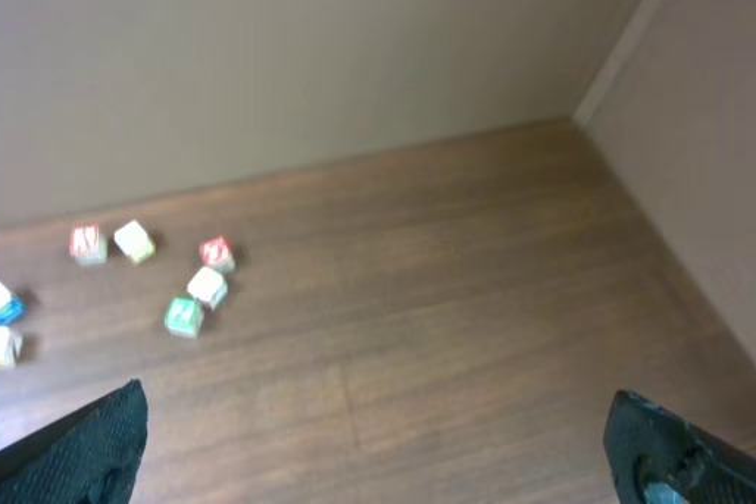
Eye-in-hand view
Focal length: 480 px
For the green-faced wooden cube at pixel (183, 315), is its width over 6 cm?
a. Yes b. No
b.
